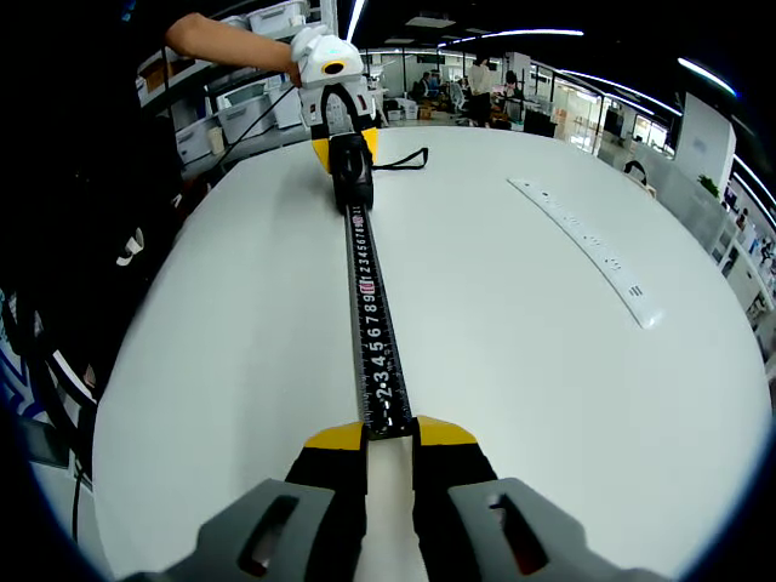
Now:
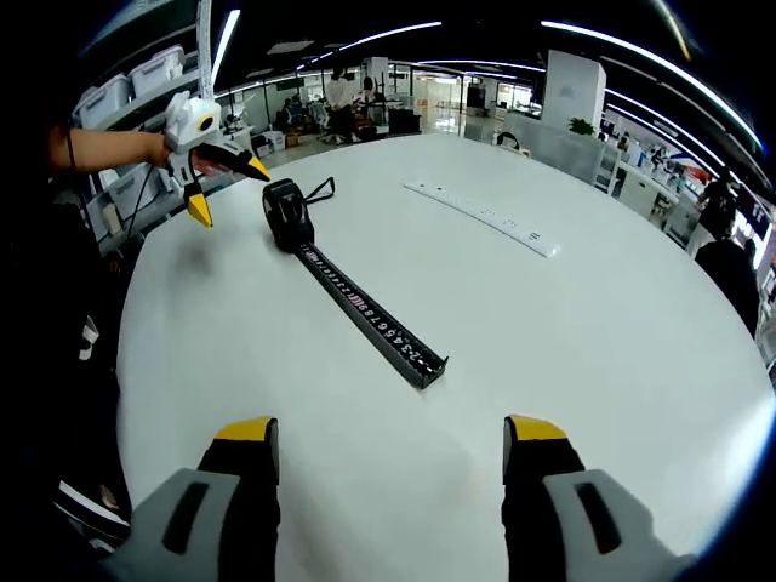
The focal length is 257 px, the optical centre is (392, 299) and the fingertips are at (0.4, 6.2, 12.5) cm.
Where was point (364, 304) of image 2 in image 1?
[372, 295]
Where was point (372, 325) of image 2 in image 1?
[361, 326]
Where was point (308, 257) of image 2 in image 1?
[352, 221]
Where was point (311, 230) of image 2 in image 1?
[369, 193]
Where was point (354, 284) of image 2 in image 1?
[378, 266]
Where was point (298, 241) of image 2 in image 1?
[352, 202]
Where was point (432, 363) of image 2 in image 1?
[397, 415]
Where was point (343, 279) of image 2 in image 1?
[371, 256]
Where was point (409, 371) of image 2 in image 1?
[363, 412]
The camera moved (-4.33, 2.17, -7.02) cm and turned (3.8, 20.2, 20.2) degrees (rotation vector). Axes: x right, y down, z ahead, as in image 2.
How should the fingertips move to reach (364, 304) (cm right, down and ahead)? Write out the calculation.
In image 1: (372, 295)
Lens distortion: small
Corrected for the turn = (372, 295) rotated by (-3.8, -20.2, -20.2) degrees = (279, 337)
Shift in x = 279 - 364 = -85 px
Pixels from centre = 279 - 392 = -113 px
Depth = (focal length * move right - pixels from centre * move ahead) / shift = (257 * (-4.33) - (-113) * (-7.02)) / (-85) = (-1112.81 - 793.26) / (-85) = -1906.07 / (-85) = 22.4 cm
Right of the camera = (x - centre x) * depth / focal length = (364 - 392) * 22.4 / 257 = -2.4 cm
Down from the camera = (y - centre y) * depth / focal length = (304 - 299) * 22.4 / 257 = 0.4 cm
From the fingertips = (right, down, depth) - fingertips = (-2.4, 0.4, 22.4) - (0.4, 6.2, 12.5) = (-2.8, -5.8, 9.9) cm
Between the fingers? no
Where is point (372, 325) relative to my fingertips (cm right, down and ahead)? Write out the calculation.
In image 1: (361, 326)
Lens distortion: small
Corrected for the turn = (361, 326) rotated by (-3.8, -20.2, -20.2) degrees = (278, 374)
Shift in x = 278 - 372 = -94 px
Pixels from centre = 278 - 392 = -114 px
Depth = (focal length * move right - pixels from centre * move ahead) / shift = (257 * (-4.33) - (-114) * (-7.02)) / (-94) = (-1112.81 - 800.28) / (-94) = -1913.09 / (-94) = 20.4 cm
Right of the camera = (x - centre x) * depth / focal length = (372 - 392) * 20.4 / 257 = -1.6 cm
Down from the camera = (y - centre y) * depth / focal length = (325 - 299) * 20.4 / 257 = 2.1 cm
From the fingertips = (right, down, depth) - fingertips = (-1.6, 2.1, 20.4) - (0.4, 6.2, 12.5) = (-2.0, -4.1, 7.9) cm
Between the fingers? no
